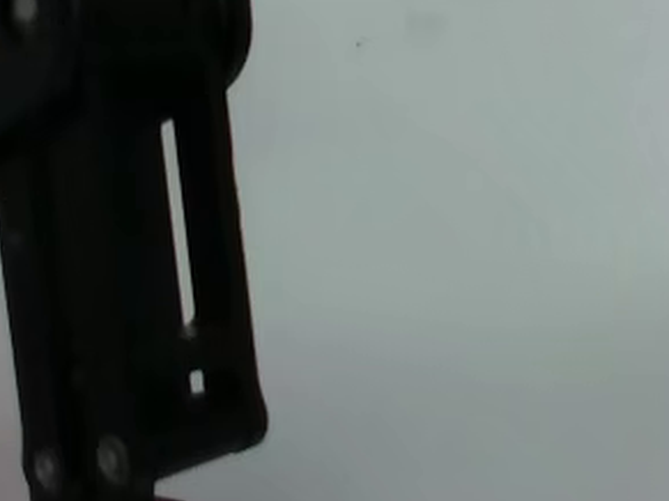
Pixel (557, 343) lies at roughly 25.6 cm from the camera.
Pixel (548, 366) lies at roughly 25.4 cm from the camera.
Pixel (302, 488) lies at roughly 24.9 cm from the camera.
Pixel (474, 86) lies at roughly 28.4 cm from the camera.
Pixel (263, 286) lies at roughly 26.9 cm from the camera.
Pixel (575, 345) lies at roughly 25.5 cm from the camera.
